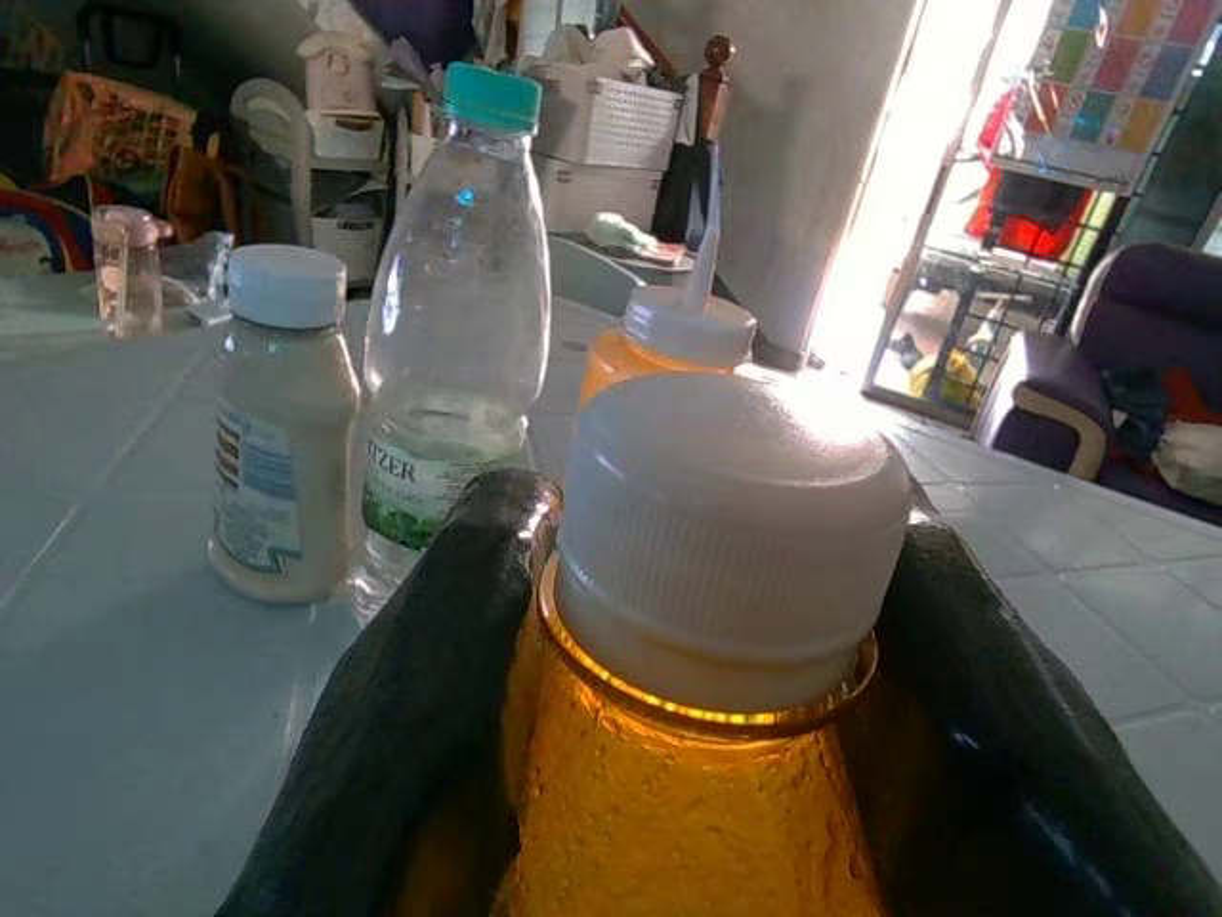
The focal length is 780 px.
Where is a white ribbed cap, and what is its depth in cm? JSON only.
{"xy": [711, 339], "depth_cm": 27.8}
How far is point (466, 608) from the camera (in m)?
0.065
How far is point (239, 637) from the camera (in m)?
0.284
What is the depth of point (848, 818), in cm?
6.8
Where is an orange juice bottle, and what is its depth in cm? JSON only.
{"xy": [718, 572], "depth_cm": 5.8}
